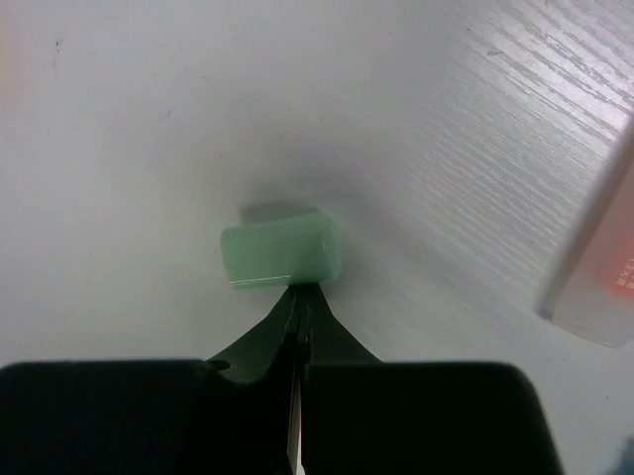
The spot at (170,225) is at a depth of 15.5 centimetres.
The distance of the spot at (170,225) from the spot at (527,73) is about 13.4 centimetres.
The spot at (131,352) sits 17.7 centimetres from the camera.
The real-world distance between the spot at (606,36) and the spot at (444,197) is approximately 6.2 centimetres.
The straight-line distance between the spot at (131,352) and the spot at (364,125) is 14.3 centimetres.
